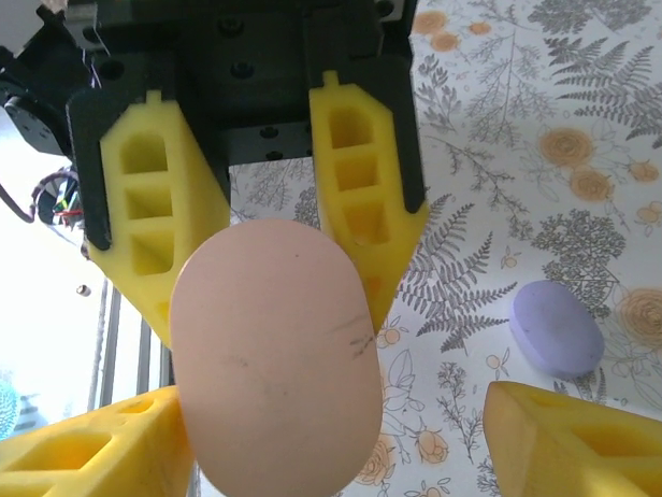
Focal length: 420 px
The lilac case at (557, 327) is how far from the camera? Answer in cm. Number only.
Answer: 24
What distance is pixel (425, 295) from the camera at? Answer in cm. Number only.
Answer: 30
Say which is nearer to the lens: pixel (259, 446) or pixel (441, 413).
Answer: pixel (259, 446)
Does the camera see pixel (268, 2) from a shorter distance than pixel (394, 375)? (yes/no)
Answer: Yes
